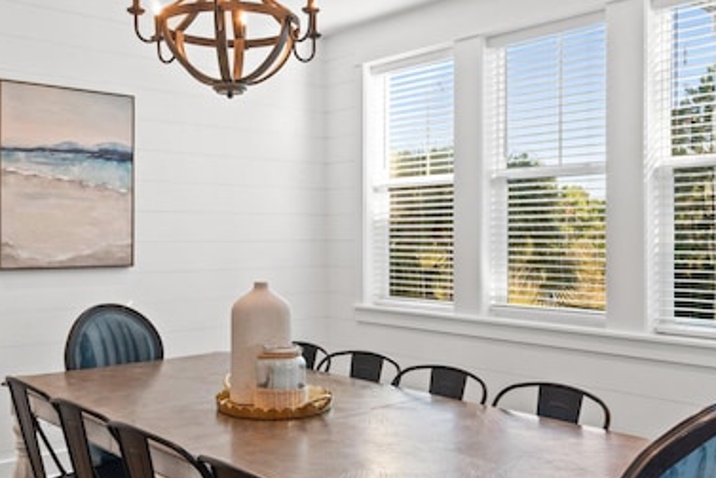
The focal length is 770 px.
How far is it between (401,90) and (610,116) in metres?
1.65

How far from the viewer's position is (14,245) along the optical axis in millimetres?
4063

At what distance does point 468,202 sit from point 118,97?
2.17 meters

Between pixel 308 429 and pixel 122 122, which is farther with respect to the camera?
pixel 122 122

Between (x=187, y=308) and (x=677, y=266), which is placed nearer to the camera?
(x=677, y=266)

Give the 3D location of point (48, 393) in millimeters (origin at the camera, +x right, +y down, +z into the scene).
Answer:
(-1167, 583, 2837)

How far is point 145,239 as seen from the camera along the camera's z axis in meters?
4.61

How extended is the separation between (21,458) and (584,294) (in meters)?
2.85

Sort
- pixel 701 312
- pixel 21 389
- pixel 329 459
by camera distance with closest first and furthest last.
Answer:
1. pixel 329 459
2. pixel 21 389
3. pixel 701 312

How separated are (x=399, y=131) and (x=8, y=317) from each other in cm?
272

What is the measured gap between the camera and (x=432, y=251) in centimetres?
500

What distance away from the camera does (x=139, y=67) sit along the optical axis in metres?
4.59

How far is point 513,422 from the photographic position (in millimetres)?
2496

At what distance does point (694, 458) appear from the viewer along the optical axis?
61.7 inches

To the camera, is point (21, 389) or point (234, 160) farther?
point (234, 160)

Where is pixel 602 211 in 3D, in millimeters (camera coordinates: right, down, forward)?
(1273, -144, 4050)

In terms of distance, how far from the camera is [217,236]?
4.97 meters

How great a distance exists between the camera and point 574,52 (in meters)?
4.16

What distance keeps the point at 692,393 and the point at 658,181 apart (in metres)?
1.02

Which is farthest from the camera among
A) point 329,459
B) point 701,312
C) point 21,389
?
point 701,312

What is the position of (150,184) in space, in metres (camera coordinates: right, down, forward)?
(-1.27, -0.33, 4.63)

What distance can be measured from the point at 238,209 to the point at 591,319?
2340 mm

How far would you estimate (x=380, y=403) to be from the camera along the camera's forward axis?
277cm
